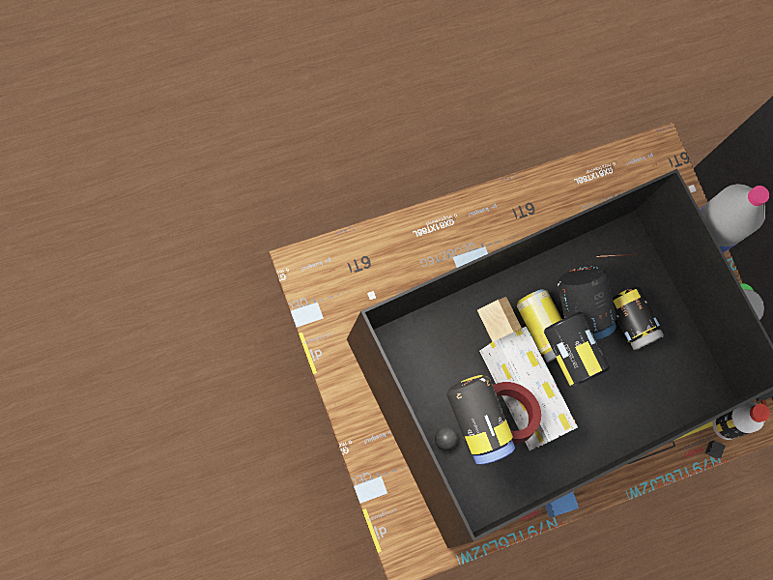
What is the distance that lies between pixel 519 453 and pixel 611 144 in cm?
61.5

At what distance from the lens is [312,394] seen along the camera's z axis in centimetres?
315.1

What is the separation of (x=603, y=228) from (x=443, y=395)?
44.0 centimetres

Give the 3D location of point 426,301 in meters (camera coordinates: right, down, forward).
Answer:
(0.070, 0.019, 2.212)

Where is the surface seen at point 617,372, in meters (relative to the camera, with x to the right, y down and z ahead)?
(0.415, 0.148, 2.280)

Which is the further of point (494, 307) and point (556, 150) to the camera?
point (556, 150)

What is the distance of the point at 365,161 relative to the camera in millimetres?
3319

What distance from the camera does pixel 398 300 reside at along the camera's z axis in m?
2.060

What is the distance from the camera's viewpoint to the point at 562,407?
2181 mm

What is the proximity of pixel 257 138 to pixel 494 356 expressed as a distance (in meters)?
1.312

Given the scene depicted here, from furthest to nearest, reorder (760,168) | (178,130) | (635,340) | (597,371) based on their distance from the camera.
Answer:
(178,130) → (760,168) → (635,340) → (597,371)

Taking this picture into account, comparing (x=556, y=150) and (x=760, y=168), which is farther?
(x=556, y=150)

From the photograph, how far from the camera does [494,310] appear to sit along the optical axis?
2.134 m

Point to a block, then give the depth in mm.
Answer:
(561, 505), 2170 mm

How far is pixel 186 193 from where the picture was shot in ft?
10.605

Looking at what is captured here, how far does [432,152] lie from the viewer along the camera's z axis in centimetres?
335.1

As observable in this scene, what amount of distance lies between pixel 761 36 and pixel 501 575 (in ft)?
5.493

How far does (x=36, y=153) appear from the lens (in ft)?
10.515
